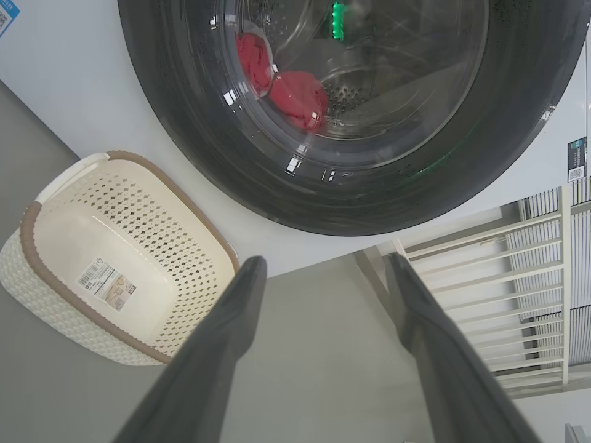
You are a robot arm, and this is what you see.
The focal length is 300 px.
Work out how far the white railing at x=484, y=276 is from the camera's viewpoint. 60.6 in.
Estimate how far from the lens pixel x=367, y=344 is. 53.0 in.
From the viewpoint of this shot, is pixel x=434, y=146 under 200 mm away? No.
